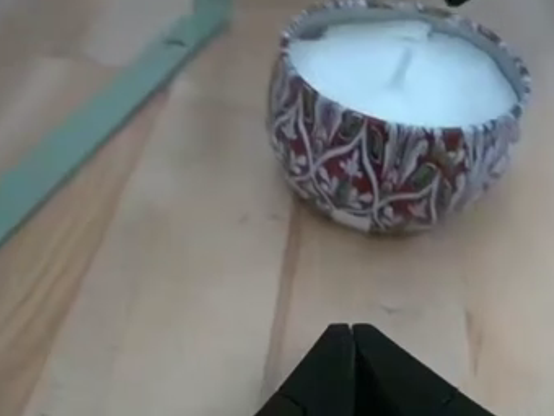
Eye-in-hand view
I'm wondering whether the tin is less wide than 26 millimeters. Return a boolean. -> False
